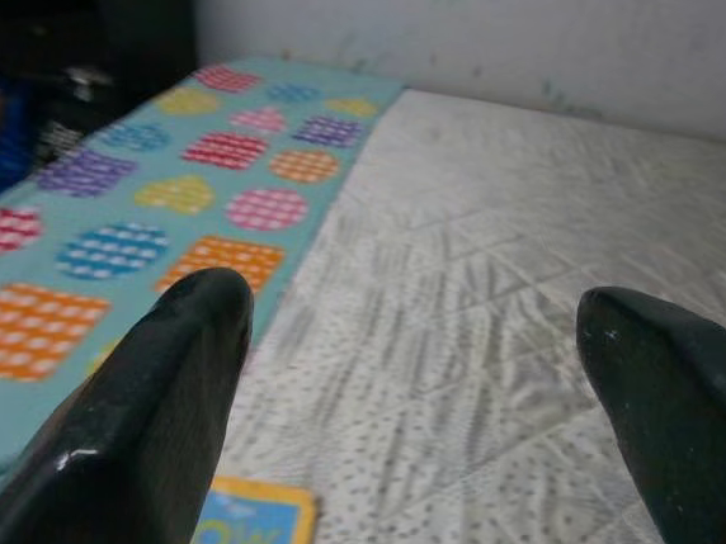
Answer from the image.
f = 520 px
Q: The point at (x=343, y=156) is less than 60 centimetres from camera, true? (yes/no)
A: no
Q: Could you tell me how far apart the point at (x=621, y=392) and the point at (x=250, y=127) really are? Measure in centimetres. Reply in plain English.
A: The actual distance between the point at (x=621, y=392) and the point at (x=250, y=127) is close to 105.4 centimetres.
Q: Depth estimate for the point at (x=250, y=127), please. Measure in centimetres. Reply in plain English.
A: The camera is separated from the point at (x=250, y=127) by 105.6 centimetres.
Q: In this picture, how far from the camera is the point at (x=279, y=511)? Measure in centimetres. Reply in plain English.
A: The distance between the camera and the point at (x=279, y=511) comes out to 43.5 centimetres.
